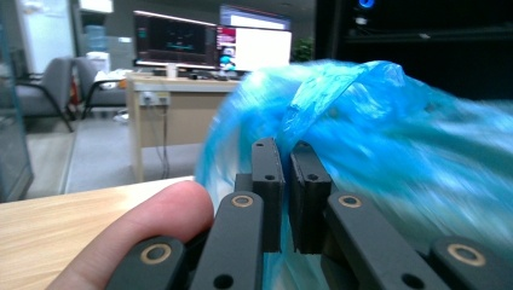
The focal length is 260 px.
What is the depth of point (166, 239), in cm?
6.1
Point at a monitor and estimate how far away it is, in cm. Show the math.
Position in the image: (253, 48)
Opposite edges: (217, 47), (290, 51)
Size in pixels = sqrt((290 - 217)**2 + (51 - 47)**2) = 73 px
Actual size ~ 61.5 cm
Depth = focal length * actual size / size in pixels = 260 * 61.5 / 73 = 219.0 cm
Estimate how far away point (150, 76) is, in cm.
164.4
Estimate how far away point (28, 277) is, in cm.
28.6
